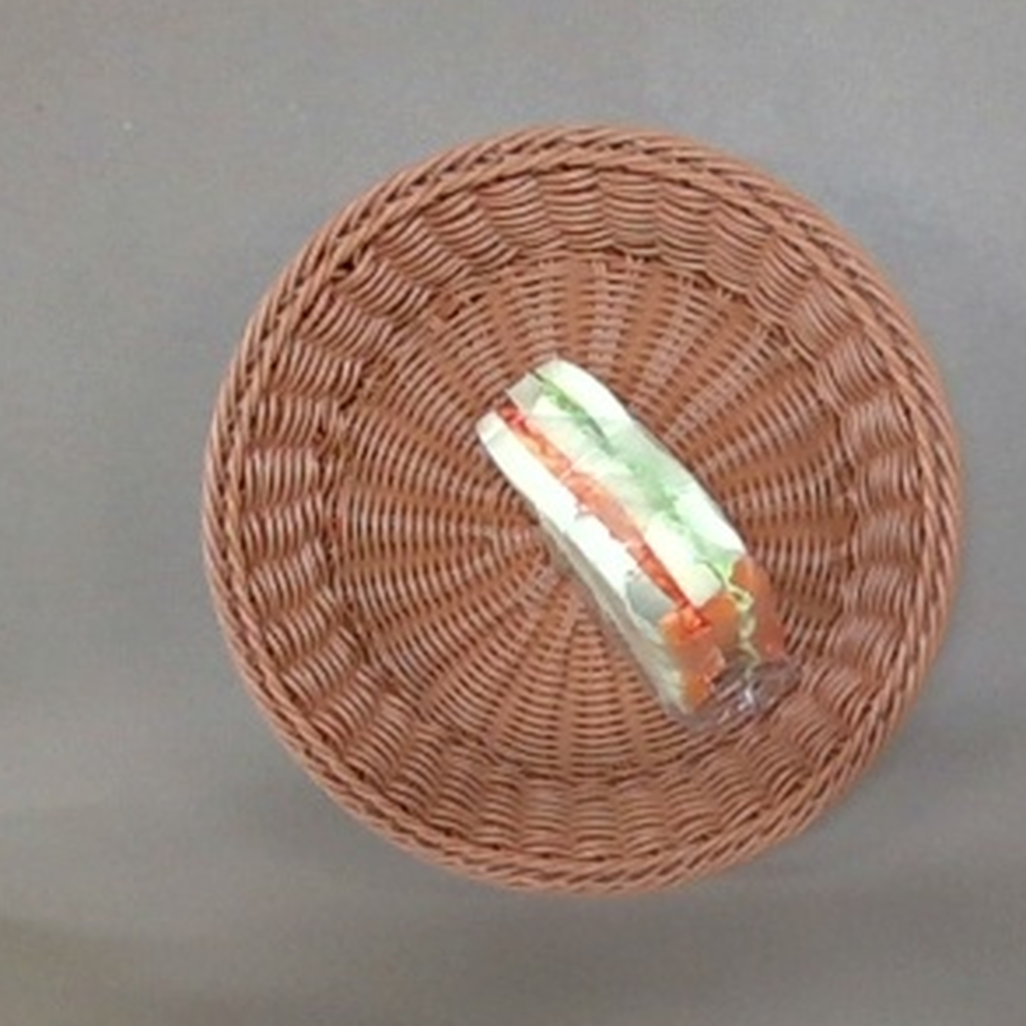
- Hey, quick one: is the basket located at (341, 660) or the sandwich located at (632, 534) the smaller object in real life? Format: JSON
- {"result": "sandwich"}
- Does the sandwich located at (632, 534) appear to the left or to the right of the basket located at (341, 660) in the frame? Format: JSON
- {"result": "right"}
